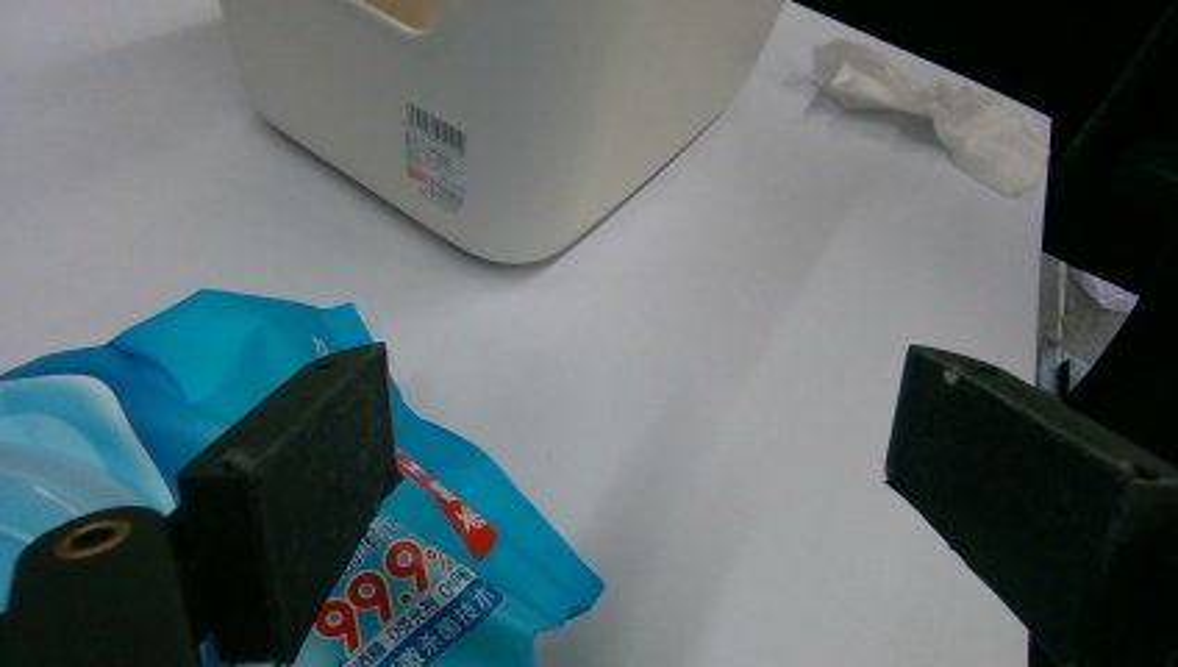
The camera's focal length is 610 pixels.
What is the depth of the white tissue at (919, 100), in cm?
40.7
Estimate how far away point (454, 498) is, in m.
0.133
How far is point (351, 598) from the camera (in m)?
0.106
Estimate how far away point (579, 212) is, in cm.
23.4
